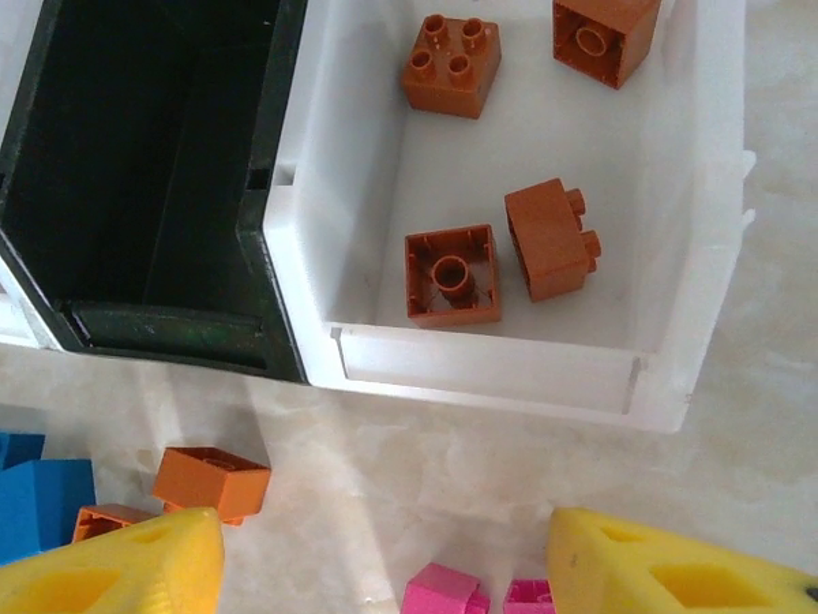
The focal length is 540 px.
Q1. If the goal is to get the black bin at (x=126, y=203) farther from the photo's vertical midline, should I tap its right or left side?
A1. right

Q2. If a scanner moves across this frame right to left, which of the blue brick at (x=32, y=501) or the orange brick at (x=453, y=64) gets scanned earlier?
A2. the orange brick

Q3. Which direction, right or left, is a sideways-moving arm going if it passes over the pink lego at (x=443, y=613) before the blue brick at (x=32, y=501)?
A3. left

